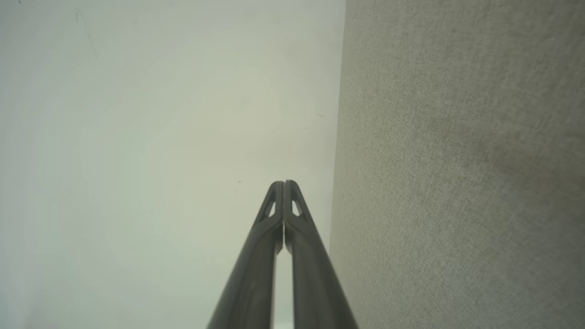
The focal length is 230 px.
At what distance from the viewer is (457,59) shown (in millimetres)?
138

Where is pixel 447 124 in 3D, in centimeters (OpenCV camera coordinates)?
(10.8, -4.0, 15.3)

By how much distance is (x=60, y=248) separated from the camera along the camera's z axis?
1.807 ft

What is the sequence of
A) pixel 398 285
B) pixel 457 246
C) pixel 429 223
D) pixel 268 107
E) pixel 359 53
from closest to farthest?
1. pixel 457 246
2. pixel 429 223
3. pixel 398 285
4. pixel 359 53
5. pixel 268 107

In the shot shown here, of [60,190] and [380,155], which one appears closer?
[380,155]

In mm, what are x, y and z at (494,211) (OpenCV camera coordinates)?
(118, 17, 127)

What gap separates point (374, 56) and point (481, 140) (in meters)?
0.173

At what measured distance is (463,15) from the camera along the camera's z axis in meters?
0.130

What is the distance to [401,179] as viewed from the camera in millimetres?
216

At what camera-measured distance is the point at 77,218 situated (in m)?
0.538

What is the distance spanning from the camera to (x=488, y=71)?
0.392 ft

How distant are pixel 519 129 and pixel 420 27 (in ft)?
0.370

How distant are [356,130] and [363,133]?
26 millimetres

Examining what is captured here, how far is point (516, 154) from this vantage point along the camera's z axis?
0.111 metres

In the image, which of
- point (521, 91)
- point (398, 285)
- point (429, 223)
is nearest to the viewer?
point (521, 91)

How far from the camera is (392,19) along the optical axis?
20.9cm

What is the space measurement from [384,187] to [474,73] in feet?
0.467

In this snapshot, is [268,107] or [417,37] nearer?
[417,37]

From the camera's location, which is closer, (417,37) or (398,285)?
(417,37)

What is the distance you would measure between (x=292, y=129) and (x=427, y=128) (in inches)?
14.29

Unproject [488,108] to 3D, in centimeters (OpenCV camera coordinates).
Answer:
(11.1, -4.2, 12.2)

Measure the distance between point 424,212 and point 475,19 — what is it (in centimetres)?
13.7

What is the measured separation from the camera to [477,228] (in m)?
0.139
